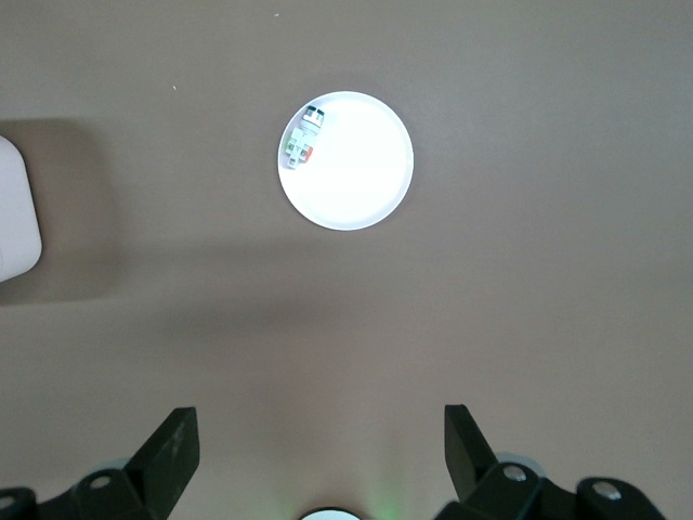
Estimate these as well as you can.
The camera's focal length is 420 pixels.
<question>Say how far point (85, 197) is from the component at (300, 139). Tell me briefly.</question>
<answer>32.3 centimeters</answer>
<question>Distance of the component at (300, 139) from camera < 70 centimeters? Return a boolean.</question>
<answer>True</answer>
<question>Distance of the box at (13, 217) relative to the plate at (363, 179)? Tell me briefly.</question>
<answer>About 46.5 centimeters.</answer>
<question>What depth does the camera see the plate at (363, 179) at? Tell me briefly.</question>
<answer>Around 58.7 centimeters.</answer>
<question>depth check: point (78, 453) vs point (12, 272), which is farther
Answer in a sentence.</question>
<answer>My answer is point (78, 453).</answer>
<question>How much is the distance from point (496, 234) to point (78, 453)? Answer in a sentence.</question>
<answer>My estimate is 74.0 centimeters.</answer>
